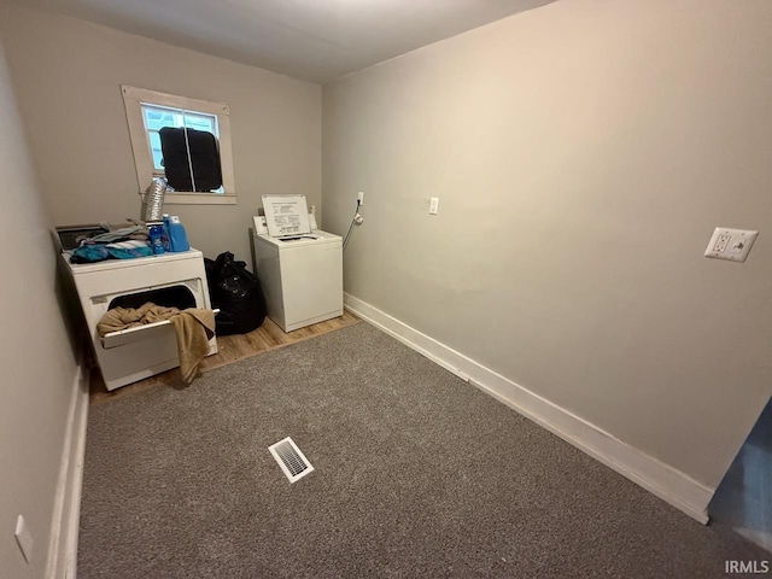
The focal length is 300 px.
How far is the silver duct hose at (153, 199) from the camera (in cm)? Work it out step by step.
Edges: (158, 177), (150, 222)
Real size ≈ 33.1 cm
Size in the image = √((158 − 150)² + (222 − 177)²) = 46 px
Distance from the camera = focal length × real size ÷ size in the image = 300 × 33.1 ÷ 46 = 215.9 cm
